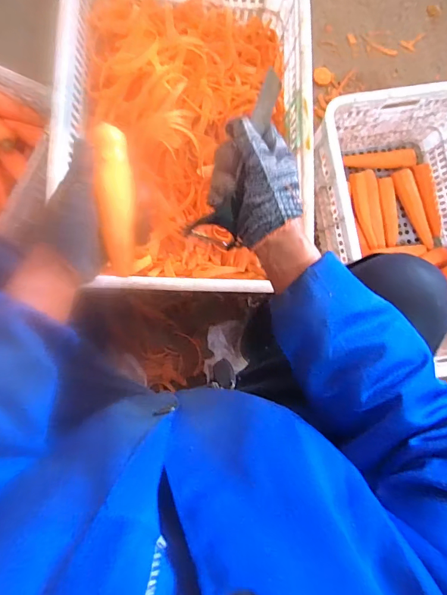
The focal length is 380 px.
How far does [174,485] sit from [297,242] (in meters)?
0.231

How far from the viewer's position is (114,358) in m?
0.882

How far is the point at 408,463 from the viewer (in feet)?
1.110

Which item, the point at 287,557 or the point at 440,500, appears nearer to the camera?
the point at 287,557

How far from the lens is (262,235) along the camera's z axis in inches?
14.93

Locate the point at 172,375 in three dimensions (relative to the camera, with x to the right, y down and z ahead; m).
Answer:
(-0.114, 0.172, 0.916)

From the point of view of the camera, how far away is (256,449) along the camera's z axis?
1.001ft

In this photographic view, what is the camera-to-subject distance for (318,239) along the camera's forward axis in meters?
0.896

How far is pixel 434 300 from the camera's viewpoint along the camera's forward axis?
43.9 cm

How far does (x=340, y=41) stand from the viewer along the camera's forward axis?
96.9 centimetres

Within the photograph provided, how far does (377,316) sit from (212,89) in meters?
0.578

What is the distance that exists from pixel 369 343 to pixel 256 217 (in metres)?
0.161

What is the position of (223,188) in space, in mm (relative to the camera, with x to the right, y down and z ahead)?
(0, -115, 384)

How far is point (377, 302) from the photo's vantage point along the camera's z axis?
0.385m

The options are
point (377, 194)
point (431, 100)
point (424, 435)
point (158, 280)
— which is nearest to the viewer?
point (424, 435)

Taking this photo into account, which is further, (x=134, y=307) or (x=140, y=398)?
(x=134, y=307)

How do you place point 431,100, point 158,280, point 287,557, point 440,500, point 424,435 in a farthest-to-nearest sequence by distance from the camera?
point 431,100 > point 158,280 > point 424,435 > point 440,500 > point 287,557

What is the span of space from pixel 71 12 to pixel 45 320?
0.574 m

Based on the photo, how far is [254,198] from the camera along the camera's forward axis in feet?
1.183

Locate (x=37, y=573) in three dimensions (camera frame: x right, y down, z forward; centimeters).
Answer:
(-9.8, 14.4, 22.8)

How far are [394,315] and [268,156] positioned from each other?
0.202 metres

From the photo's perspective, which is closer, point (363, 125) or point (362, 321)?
point (362, 321)

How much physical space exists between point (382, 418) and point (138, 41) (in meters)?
0.731
